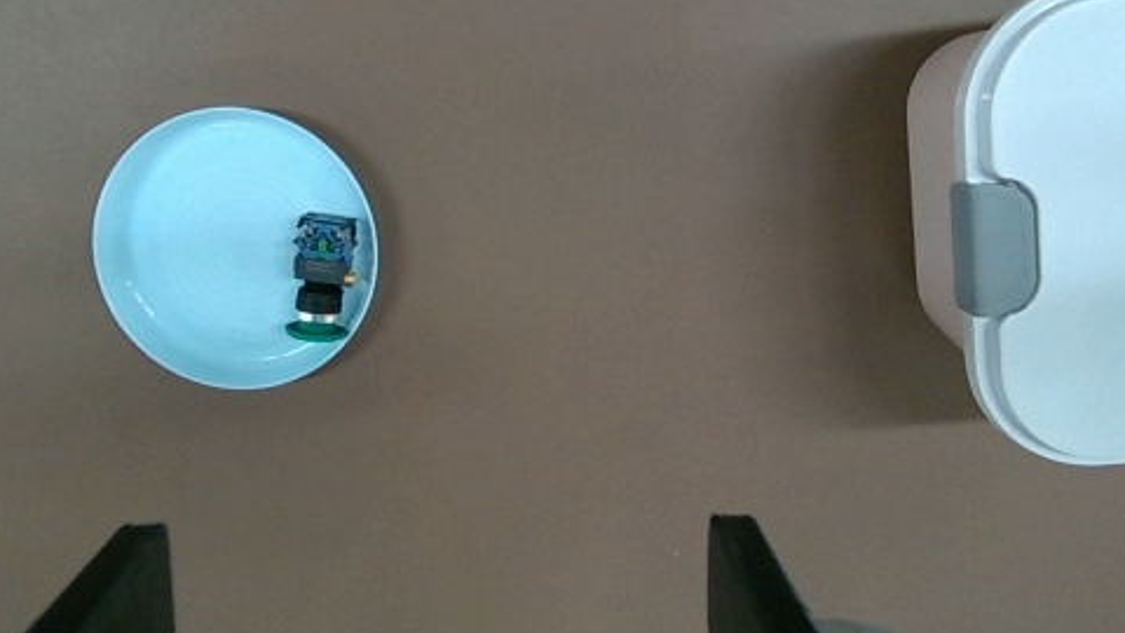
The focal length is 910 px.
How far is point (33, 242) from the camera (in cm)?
60.6
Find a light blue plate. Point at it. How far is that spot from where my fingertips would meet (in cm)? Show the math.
Where the fingertips would meet: at (444, 534), depth ≈ 16.4 cm
Light blue plate: at (205, 198), depth ≈ 59.4 cm
Ahead = object depth - fingertip depth = 59.4 - 16.4 = 43.0 cm
Right of the fingertips ≈ -18.4 cm
Down from the fingertips ≈ -5.7 cm
Distance = sqrt(ahead^2 + right^2 + down^2) = sqrt(43.0^2 + (-18.4)^2 + (-5.7)^2) = 47.1 cm
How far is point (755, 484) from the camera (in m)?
0.612
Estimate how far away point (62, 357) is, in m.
0.617
